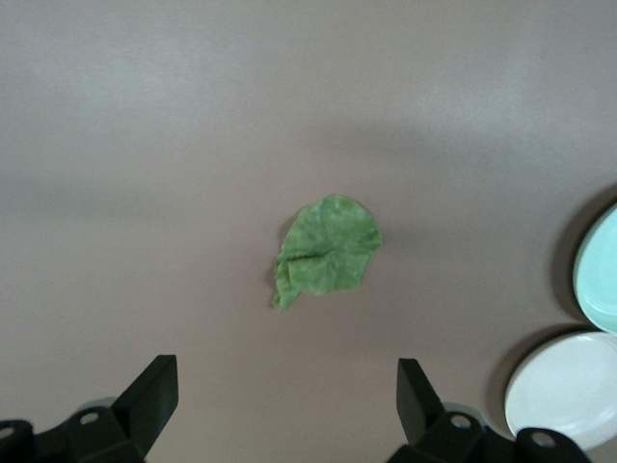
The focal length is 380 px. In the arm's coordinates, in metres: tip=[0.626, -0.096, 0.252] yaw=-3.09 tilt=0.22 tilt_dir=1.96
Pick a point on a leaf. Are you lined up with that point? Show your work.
Leaf: pixel (331, 243)
Spot straight below the gripper: (283, 224)
Error right in the image ~ 0.051 m
Error up in the image ~ -0.022 m
Image right, in the arm's axes = (cos(yaw), sin(yaw)) = (cos(-3.09), sin(-3.09)) = (-0.999, -0.052)
Image up, in the arm's axes = (-sin(yaw), cos(yaw)) = (0.052, -0.999)
Move = error right * image right + error up * image up = 0.051 * (-0.999, -0.052) + (-0.022) * (0.052, -0.999) = (-0.052, 0.019) m
Target = tip + move = (0.626, -0.096) + (-0.052, 0.019) = (0.574, -0.077) m
Length of the move = sqrt((-0.052)**2 + 0.019**2) = 0.055 m
Lined up (within 0.02 m)? 0.055 >= 0.02, so no
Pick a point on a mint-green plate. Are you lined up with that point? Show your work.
Mint-green plate: pixel (596, 258)
Spot straight below the gripper: (283, 224)
Error right in the image ~ 0.365 m
Error up in the image ~ -0.053 m
Image right, in the arm's axes = (cos(yaw), sin(yaw)) = (cos(-3.09), sin(-3.09)) = (-0.999, -0.052)
Image up, in the arm's axes = (-sin(yaw), cos(yaw)) = (0.052, -0.999)
Move = error right * image right + error up * image up = 0.365 * (-0.999, -0.052) + (-0.053) * (0.052, -0.999) = (-0.367, 0.034) m
Target = tip + move = (0.626, -0.096) + (-0.367, 0.034) = (0.259, -0.062) m
Length of the move = sqrt((-0.367)**2 + 0.034**2) = 0.369 m
Lined up (within 0.02 m)? 0.369 >= 0.02, so no
